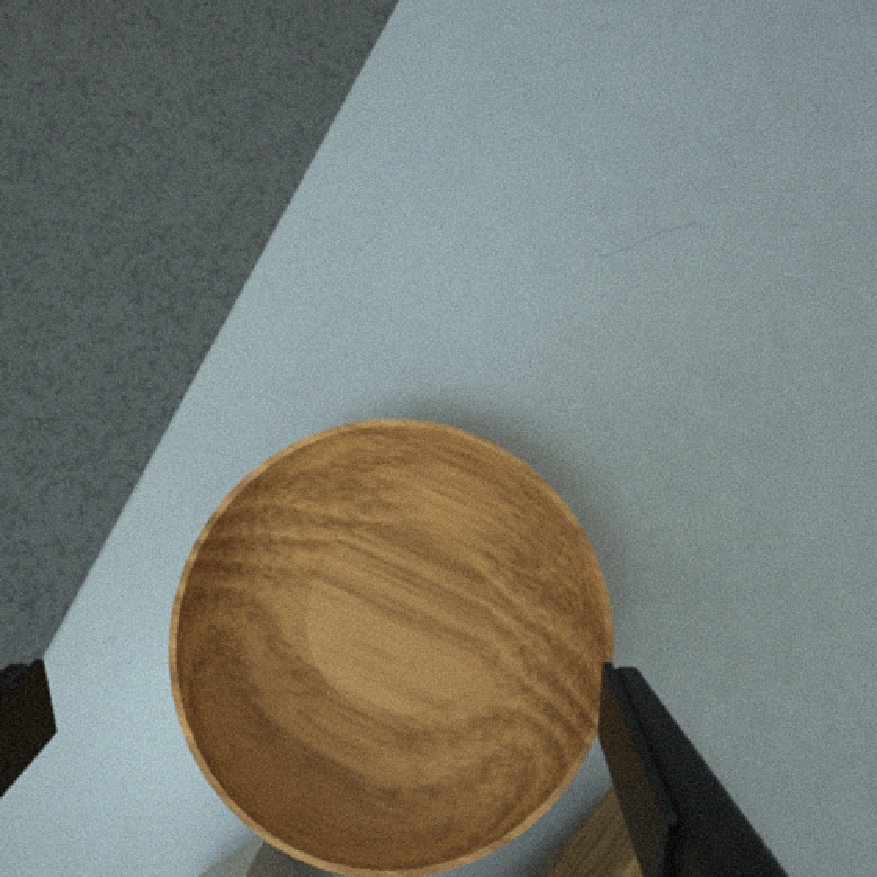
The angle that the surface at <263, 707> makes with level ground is 44°.
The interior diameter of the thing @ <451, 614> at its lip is 11.0 cm.
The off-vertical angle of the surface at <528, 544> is 45°.
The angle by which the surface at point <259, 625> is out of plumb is 53°.
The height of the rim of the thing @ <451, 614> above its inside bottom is 3.5 cm.
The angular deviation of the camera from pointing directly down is 8°.
